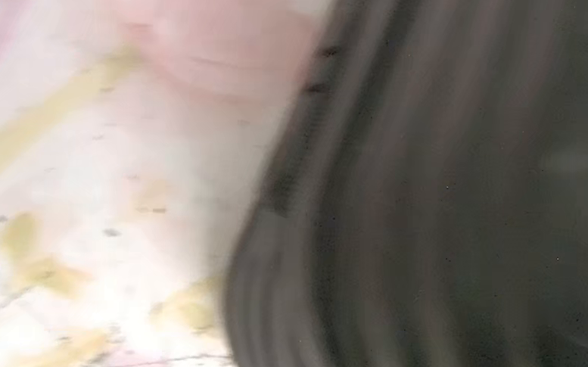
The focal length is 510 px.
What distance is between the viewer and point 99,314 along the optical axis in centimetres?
22.9

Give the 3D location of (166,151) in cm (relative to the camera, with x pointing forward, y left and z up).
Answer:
(25.7, 5.9, 1.3)

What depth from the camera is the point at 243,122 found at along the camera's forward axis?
10.93 inches

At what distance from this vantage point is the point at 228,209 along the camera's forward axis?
265 mm

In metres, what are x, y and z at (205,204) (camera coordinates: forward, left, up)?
(0.260, 0.042, -0.011)

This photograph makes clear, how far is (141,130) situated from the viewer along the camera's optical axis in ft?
0.831

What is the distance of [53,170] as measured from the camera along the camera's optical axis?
0.234 m

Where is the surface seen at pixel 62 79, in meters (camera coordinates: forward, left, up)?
(0.243, 0.099, 0.040)

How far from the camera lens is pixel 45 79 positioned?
0.240 metres

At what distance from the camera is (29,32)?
0.242 metres

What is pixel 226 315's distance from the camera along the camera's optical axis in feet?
0.827

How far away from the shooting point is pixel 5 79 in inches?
9.20
